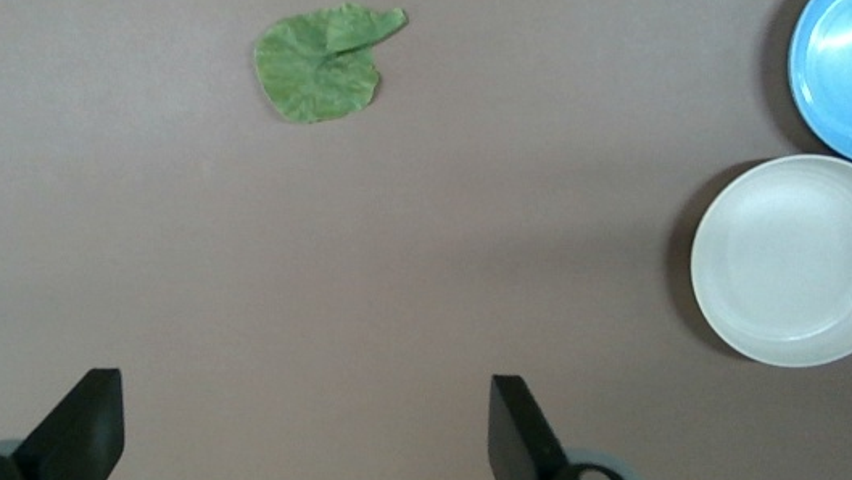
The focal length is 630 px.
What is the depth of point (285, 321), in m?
0.616
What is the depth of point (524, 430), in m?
0.123
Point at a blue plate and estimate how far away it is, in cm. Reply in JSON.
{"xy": [833, 58], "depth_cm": 56.7}
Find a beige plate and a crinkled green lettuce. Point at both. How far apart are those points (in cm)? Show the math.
Beige plate: pixel (780, 260), depth ~ 58.9 cm
Crinkled green lettuce: pixel (321, 65), depth ~ 59.0 cm
Gap in the image plane ~ 47.4 cm
Depth gap = 59.0 - 58.9 = 0.1 cm
Distance = sqrt(gap in the image plane**2 + depth gap**2) = sqrt(47.4**2 + 0.1**2) = 47.4 cm
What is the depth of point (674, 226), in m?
0.594
